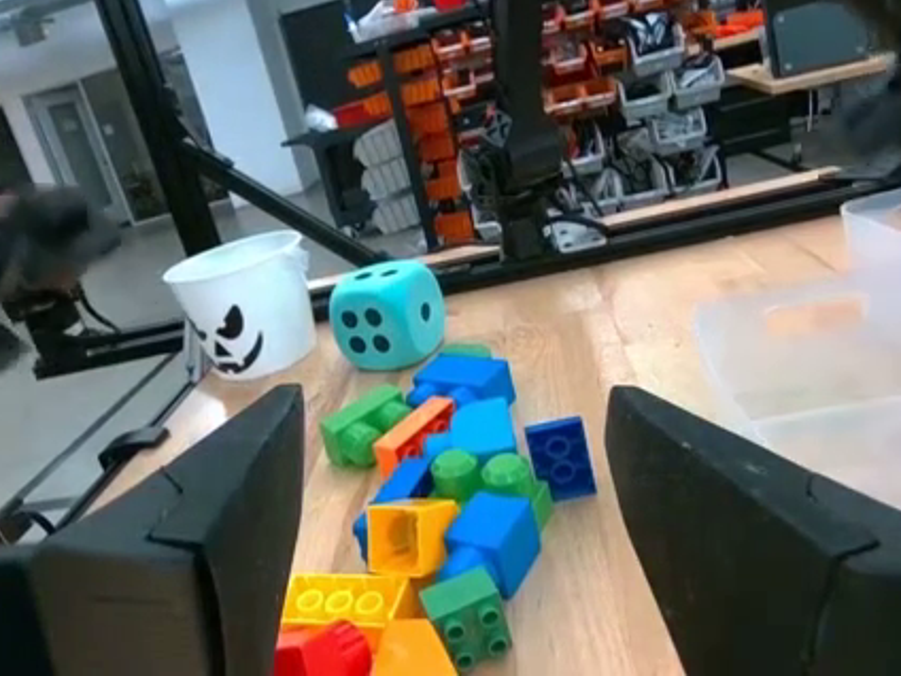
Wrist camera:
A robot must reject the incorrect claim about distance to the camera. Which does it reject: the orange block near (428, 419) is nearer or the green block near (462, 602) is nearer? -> the orange block is nearer
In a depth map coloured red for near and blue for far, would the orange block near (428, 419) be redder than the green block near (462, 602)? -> no
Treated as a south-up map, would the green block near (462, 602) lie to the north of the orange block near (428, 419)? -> yes
